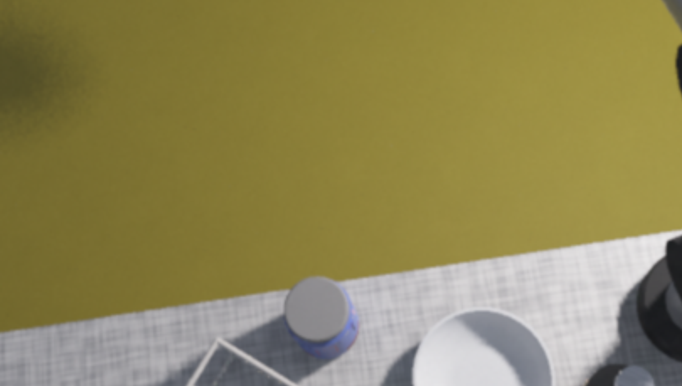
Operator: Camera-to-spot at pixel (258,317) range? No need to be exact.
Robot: ~1199 mm
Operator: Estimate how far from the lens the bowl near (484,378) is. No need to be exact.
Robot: ~1152 mm
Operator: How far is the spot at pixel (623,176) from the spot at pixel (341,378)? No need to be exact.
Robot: ~1044 mm
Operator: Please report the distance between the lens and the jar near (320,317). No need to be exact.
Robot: ~1083 mm
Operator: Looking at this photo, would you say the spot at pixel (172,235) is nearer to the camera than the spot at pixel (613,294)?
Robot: nope
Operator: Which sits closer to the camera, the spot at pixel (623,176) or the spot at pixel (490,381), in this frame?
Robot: the spot at pixel (490,381)
